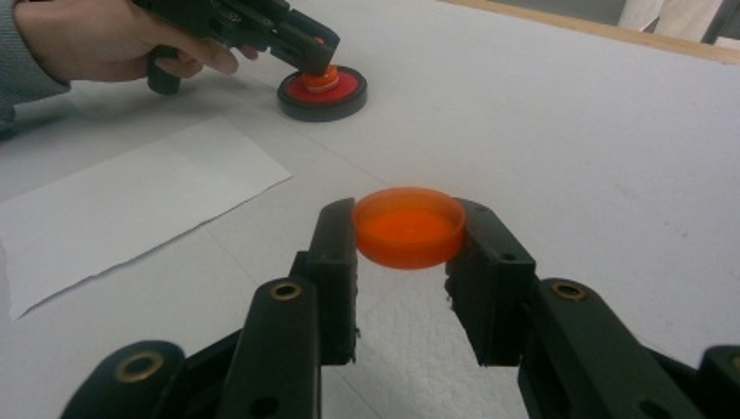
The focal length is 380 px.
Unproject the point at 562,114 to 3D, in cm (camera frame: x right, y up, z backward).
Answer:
(13.6, 6.6, -26.5)

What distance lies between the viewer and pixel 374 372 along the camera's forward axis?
142mm

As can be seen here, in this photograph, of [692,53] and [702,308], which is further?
[692,53]

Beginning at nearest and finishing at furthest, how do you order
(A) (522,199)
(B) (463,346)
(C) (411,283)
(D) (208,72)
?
1. (B) (463,346)
2. (C) (411,283)
3. (A) (522,199)
4. (D) (208,72)

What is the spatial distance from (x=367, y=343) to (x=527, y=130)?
0.18 metres

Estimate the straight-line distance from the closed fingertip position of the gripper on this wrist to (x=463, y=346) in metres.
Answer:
0.07

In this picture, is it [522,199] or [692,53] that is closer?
[522,199]

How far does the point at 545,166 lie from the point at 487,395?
14.3 centimetres

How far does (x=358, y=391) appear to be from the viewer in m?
0.14

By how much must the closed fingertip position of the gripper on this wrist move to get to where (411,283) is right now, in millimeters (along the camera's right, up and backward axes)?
(10, -27, -58)

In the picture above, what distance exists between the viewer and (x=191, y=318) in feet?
0.54

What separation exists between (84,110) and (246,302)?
0.26m

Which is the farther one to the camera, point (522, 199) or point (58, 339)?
point (522, 199)

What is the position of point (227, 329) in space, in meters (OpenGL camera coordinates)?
(-0.060, -0.051, -0.159)

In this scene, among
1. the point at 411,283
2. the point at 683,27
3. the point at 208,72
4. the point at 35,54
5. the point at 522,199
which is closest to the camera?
the point at 411,283

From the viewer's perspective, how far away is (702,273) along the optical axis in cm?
16.6

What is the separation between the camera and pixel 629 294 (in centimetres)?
16.0

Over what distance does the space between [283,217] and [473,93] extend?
0.18 m

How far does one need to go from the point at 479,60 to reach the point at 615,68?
0.11 meters

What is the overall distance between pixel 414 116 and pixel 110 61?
0.22 metres

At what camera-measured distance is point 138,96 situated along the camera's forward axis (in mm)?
320

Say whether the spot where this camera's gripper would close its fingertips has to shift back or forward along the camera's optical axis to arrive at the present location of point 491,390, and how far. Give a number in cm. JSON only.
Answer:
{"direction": "forward", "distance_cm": 2.3}

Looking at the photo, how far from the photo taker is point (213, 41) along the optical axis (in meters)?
0.26

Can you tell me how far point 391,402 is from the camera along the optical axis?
134mm

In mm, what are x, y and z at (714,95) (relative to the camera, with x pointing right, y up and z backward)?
(249, 82, -272)

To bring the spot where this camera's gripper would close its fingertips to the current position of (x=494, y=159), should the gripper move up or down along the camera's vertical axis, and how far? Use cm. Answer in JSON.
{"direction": "up", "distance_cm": 3.7}

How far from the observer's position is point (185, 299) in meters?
0.17
